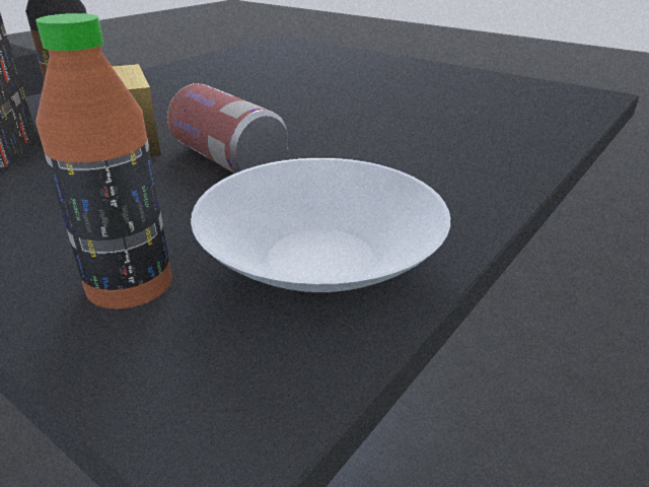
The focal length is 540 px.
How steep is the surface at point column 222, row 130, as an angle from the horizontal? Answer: 58°
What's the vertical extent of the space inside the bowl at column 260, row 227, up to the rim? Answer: 1.6in
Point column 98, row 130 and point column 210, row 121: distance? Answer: 8.4in
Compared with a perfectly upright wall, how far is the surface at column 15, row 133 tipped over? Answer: 0°
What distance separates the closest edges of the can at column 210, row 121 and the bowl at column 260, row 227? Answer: 2.1in
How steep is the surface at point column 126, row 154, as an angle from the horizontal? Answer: 89°
